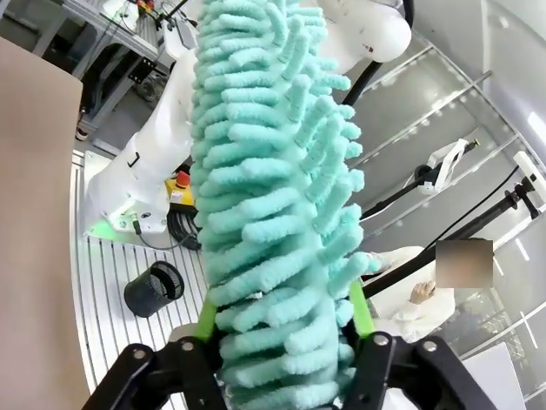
[request] What's the depth to the spot at pixel 54,123?
[reply] 50.8 centimeters
[request] Report the depth value at the spot at pixel 293,103.
[reply] 12.2 centimeters
[request] how far is it the spot at pixel 114,199 to the spot at pixel 49,9
[reply] 139.6 centimeters
[request] please estimate depth for the spot at pixel 413,219
[reply] 210.8 centimeters
[request] How far away from the viewer does the spot at pixel 49,9 sit?
[reply] 107.5 centimeters
[request] What is the true 3D distance from the spot at pixel 293,103 to the spot at pixel 54,123?
[reply] 60.2 centimeters
[request] I'm wondering how far the spot at pixel 413,219 is from the spot at pixel 408,144.
[reply] 60.6 centimeters
[request] what depth is the spot at pixel 114,199 at
[reply] 55.9 centimeters
